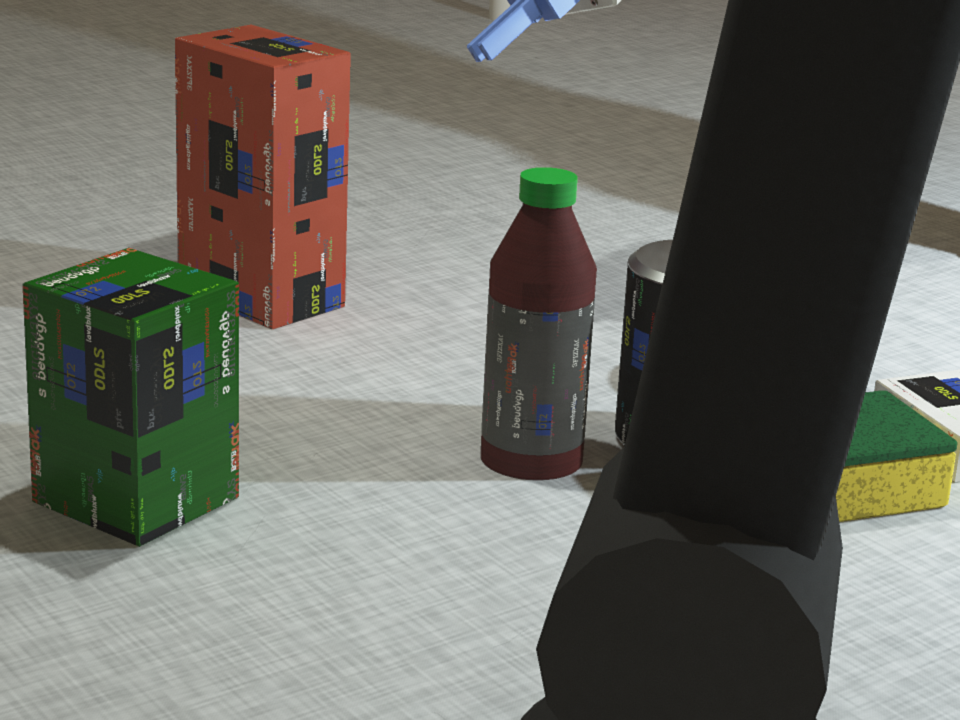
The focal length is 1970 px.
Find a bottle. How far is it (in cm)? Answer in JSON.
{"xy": [539, 335], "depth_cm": 103.0}
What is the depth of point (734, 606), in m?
0.674
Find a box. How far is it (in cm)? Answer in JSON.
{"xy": [132, 393], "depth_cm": 94.0}
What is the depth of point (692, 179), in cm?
66.9
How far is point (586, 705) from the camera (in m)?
0.701
